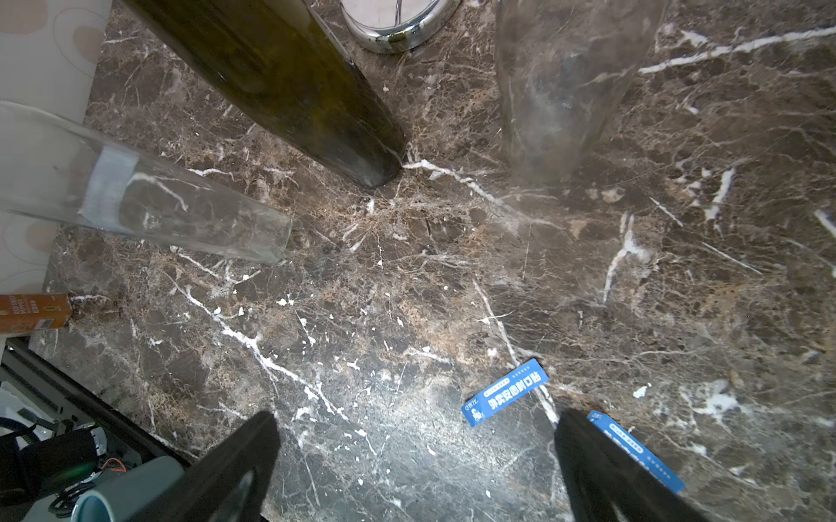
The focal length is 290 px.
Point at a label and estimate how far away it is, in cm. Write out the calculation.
Pixel: (527, 377)
Endpoints: (465, 416), (541, 368)
Size in the image = √((541 - 465)² + (416 - 368)²) = 90 px
Actual size ≈ 7.8 cm
Depth = focal length · actual size / size in the image = 290 · 7.8 / 90 = 25.1 cm
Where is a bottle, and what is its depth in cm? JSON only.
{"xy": [259, 48], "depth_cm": 14.7}
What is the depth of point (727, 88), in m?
0.224
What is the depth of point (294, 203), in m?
0.344
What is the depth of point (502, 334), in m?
0.261
